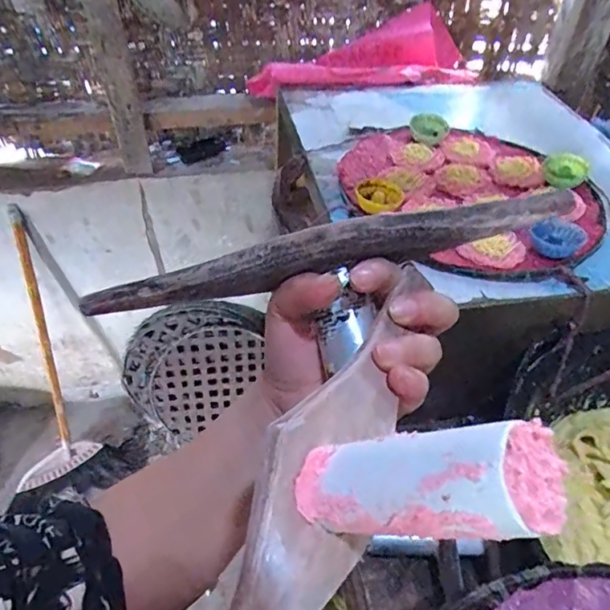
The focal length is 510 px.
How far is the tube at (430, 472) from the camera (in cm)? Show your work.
Edge pixels: (295, 500), (566, 472)
True size ≈ 8.9 cm
Size in the image = √((566 - 295)² + (500 - 472)²) = 272 px
Distance = focal length × true size / size in the image = 510 × 8.9 / 272 = 16.7 cm
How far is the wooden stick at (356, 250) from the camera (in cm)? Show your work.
Edge pixels: (81, 303), (572, 200)
True size ≈ 25.9 cm
Size in the image = √((572 - 81)² + (303 - 200)²) = 502 px
Distance = focal length × true size / size in the image = 510 × 25.9 / 502 = 26.3 cm
